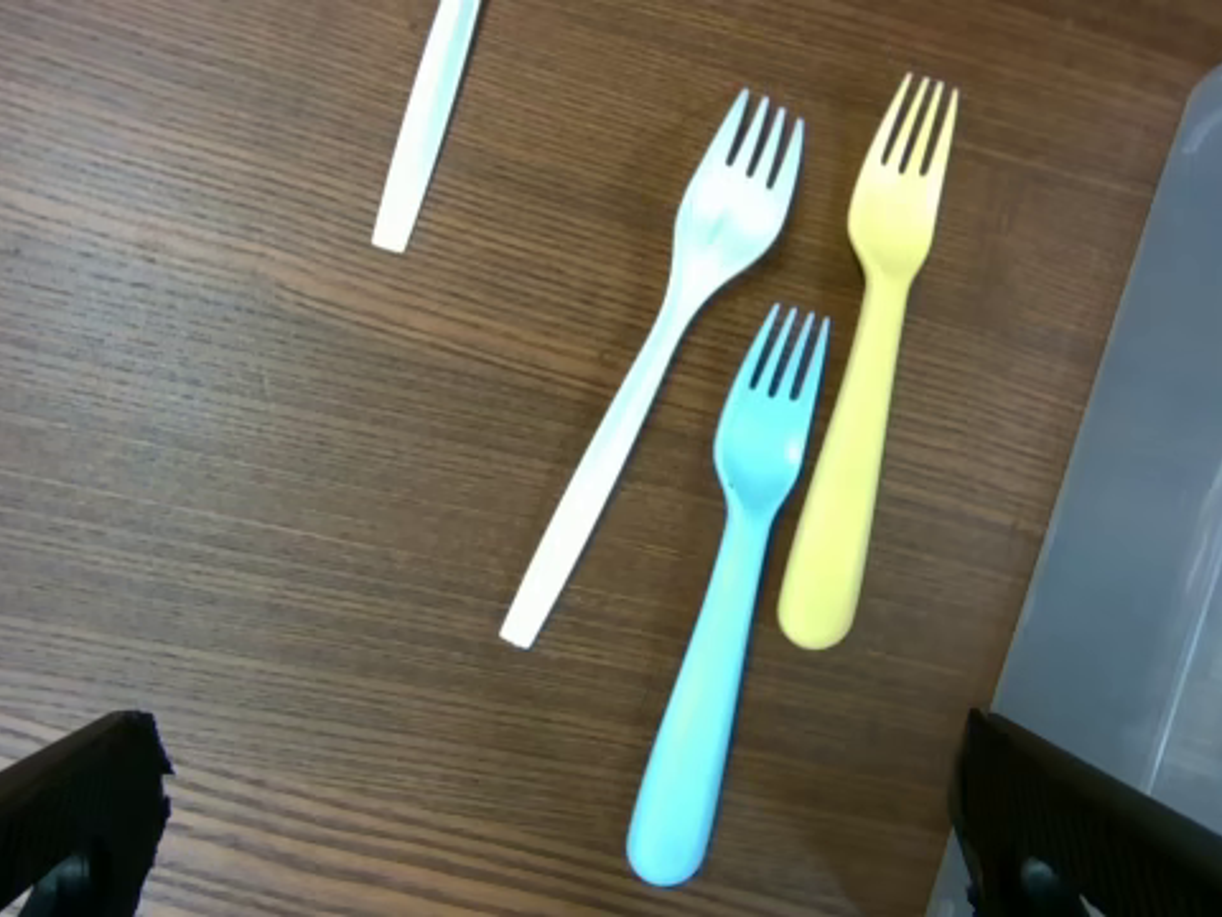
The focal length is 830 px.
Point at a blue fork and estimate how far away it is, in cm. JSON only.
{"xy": [767, 419], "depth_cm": 22.8}
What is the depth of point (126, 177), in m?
0.21
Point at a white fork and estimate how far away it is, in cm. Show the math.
Pixel: (739, 194)
Opposite edges: (517, 642), (784, 109)
Size in the image = √((784 - 517)² + (642 - 109)²) = 596 px
Physical size ≈ 16.6 cm
Distance = focal length · physical size / size in the image = 830 · 16.6 / 596 = 23.1 cm
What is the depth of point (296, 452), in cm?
21.8
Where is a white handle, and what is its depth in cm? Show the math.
Pixel: (602, 462)
Opposite edges: (512, 642), (682, 303)
Size in the image = √((682 - 512)² + (642 - 303)²) = 379 px
Physical size ≈ 10.3 cm
Distance = focal length · physical size / size in the image = 830 · 10.3 / 379 = 22.6 cm
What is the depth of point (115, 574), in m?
0.21
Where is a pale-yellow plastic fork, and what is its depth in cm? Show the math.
Pixel: (902, 174)
Opposite edges: (809, 649), (918, 83)
Size in the image = √((918 - 809)² + (649 - 83)²) = 576 px
Physical size ≈ 16.6 cm
Distance = focal length · physical size / size in the image = 830 · 16.6 / 576 = 23.9 cm
